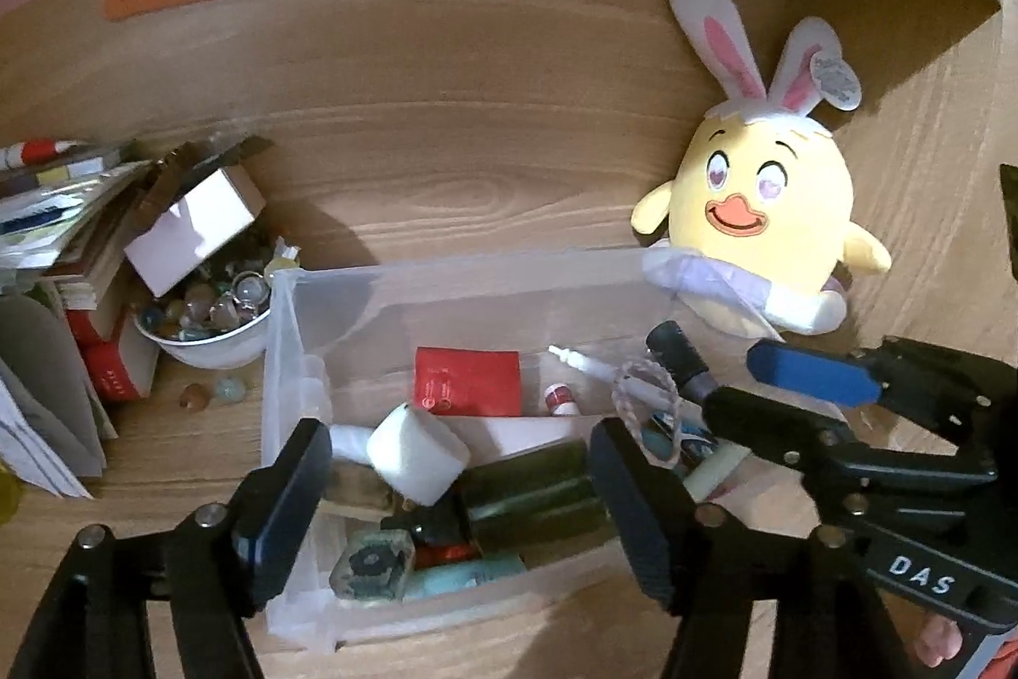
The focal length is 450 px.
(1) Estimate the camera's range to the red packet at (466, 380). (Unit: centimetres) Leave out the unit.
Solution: 22.8
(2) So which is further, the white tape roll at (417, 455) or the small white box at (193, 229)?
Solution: small white box
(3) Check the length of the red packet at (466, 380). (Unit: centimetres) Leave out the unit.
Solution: 5.5
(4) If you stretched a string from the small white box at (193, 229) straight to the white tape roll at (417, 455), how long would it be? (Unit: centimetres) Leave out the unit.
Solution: 15.8
